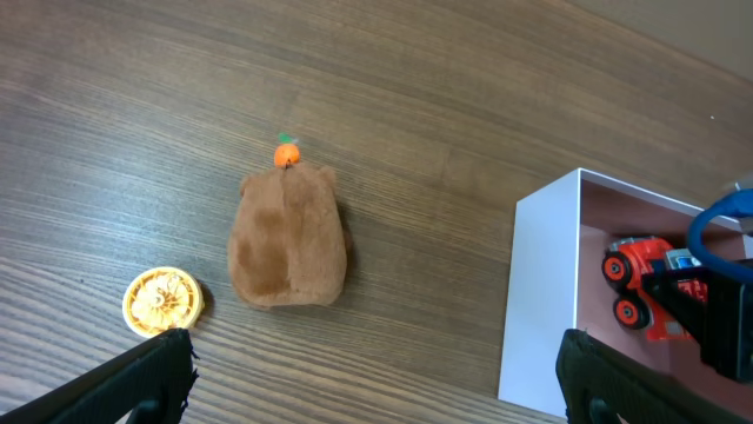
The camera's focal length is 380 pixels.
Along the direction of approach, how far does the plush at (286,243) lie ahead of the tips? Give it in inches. Roughly 5.7 in ahead of the tips.
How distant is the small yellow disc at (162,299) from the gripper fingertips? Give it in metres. 0.236 m.
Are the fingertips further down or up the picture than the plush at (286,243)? In the picture, the fingertips appear further down.
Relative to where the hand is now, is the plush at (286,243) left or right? Left, no doubt.
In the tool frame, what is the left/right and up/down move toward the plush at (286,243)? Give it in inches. The in-plane displacement from the gripper axis to the plush at (286,243) amounts to 2.3 in left and 2.2 in down.
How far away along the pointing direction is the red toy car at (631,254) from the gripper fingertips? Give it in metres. Estimated 0.239 m.
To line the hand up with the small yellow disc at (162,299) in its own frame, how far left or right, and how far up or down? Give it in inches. Shift 6.1 in left and 4.1 in down.
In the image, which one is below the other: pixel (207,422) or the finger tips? Pixel (207,422) appears below the finger tips in the image.
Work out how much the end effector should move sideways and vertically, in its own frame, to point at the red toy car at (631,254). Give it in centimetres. Move the gripper 24.4 cm right and 12.4 cm down.
